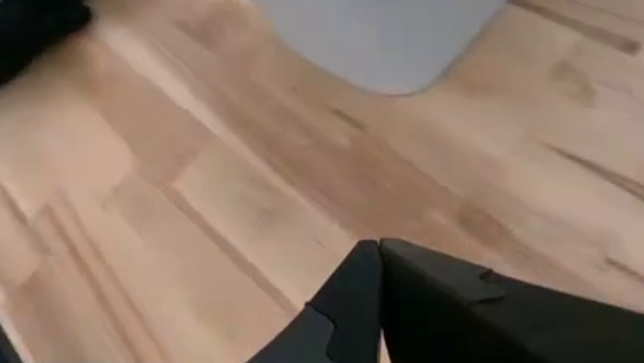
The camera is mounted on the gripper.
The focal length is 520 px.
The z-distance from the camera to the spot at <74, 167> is 376 mm.
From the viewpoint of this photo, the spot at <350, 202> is 298 mm away.
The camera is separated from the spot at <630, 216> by 250 mm.
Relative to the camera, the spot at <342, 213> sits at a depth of 297 mm.
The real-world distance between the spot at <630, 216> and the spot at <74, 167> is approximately 355 mm.
